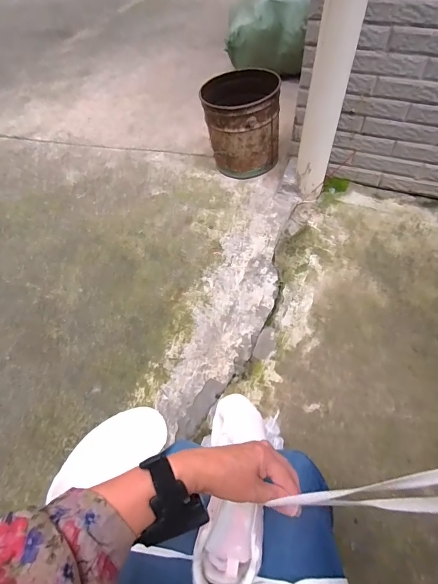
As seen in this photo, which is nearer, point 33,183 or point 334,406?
point 334,406

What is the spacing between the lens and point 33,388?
106.2 centimetres

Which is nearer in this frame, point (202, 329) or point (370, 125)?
point (202, 329)

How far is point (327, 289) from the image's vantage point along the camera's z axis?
120.8 cm

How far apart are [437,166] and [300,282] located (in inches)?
27.01

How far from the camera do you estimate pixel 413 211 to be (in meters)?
1.380

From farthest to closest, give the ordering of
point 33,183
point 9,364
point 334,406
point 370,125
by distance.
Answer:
1. point 33,183
2. point 370,125
3. point 9,364
4. point 334,406

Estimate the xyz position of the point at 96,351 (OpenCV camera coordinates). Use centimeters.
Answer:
(-38.8, 18.7, 111.1)

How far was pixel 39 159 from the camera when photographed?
1796 mm

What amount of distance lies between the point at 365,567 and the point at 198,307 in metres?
0.797

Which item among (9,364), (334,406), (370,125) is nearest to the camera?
(334,406)

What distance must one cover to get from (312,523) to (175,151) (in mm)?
1639

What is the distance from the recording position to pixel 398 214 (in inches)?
54.04

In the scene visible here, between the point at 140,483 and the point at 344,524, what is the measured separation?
71.8 centimetres

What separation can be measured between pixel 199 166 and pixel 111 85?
1.221m

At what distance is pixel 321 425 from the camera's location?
0.967 metres

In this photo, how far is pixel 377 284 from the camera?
3.930 ft

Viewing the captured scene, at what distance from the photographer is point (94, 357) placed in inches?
43.46

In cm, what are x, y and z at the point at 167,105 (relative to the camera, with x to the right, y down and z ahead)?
(-30.2, -109.7, 207.3)

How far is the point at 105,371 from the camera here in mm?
1084

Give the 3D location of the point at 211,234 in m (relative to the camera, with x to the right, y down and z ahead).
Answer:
(-0.029, -0.223, 1.359)

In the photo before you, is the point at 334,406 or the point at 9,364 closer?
the point at 334,406

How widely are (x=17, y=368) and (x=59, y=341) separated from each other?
0.146 m
